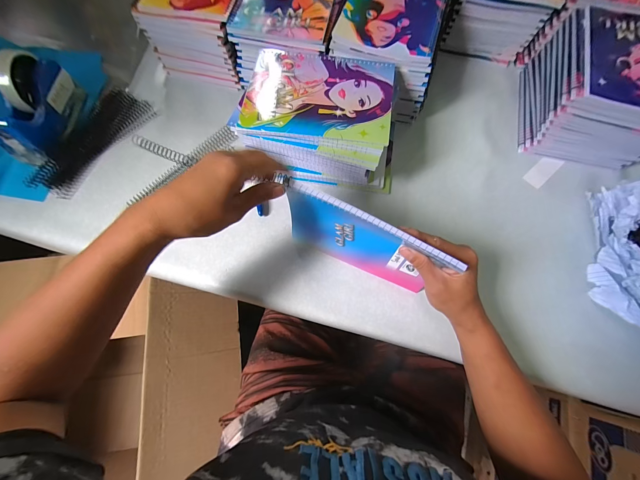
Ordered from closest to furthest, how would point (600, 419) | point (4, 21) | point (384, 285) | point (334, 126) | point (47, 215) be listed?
1. point (334, 126)
2. point (384, 285)
3. point (47, 215)
4. point (4, 21)
5. point (600, 419)

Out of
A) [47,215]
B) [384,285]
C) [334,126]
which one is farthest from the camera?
[47,215]

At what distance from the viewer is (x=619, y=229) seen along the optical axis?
371 mm

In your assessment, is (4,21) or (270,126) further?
(4,21)

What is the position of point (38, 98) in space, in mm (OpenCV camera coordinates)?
(-436, -219, 420)

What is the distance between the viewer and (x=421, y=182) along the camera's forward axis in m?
0.449

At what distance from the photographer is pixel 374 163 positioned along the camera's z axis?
35.3cm

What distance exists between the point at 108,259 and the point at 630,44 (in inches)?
27.66

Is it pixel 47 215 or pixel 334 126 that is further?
pixel 47 215

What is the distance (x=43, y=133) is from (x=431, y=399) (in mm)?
771

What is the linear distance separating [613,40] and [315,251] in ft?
1.734

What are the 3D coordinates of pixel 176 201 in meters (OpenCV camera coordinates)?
(-0.114, -0.031, 0.214)

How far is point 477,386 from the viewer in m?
0.301

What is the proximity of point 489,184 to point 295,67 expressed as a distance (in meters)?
0.357

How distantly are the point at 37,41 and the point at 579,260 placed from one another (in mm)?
1005

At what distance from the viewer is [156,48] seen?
48.8cm

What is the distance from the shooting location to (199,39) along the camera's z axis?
1.430 ft

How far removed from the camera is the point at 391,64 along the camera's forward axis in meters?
0.384

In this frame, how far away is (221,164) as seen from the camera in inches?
8.91

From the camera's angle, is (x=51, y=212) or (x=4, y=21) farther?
(x=4, y=21)

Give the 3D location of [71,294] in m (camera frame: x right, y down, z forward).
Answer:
(-0.186, 0.041, 0.203)

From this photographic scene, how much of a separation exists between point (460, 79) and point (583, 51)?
17.5 centimetres

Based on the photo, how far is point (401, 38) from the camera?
0.393 meters
